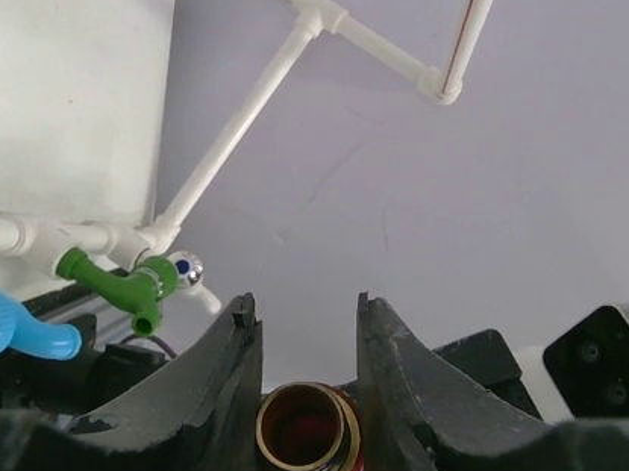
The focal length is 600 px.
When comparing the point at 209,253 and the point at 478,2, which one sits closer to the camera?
the point at 478,2

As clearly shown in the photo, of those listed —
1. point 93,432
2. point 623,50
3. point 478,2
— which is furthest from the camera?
point 623,50

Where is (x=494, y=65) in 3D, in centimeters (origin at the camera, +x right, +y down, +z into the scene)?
(22.5, -21.2, 74.1)

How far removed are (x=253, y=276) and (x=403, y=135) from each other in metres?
0.281

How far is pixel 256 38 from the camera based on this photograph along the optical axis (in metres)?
0.774

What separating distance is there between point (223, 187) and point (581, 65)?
48.4 centimetres

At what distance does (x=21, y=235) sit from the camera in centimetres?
46.2

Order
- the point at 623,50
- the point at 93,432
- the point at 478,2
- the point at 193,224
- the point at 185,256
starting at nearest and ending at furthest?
1. the point at 93,432
2. the point at 478,2
3. the point at 185,256
4. the point at 623,50
5. the point at 193,224

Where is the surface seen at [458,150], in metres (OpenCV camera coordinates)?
(0.185, -0.109, 0.764)

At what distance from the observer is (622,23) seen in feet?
2.336

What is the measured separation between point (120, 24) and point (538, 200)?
21.22 inches

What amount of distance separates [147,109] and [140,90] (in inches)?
1.43

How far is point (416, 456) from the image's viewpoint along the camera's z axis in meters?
0.058

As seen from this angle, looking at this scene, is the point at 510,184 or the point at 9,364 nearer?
the point at 9,364

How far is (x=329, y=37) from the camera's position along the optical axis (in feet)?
2.523

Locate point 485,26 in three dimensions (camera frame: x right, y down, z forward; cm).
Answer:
(21.3, -26.0, 73.6)

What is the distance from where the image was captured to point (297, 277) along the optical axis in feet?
2.703

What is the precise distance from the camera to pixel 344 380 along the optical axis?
0.830 m

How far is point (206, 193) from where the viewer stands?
0.824m

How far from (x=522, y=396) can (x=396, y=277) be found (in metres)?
0.579

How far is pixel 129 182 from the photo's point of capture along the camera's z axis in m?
0.709

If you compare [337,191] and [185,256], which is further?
[337,191]

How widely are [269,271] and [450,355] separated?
0.613 m
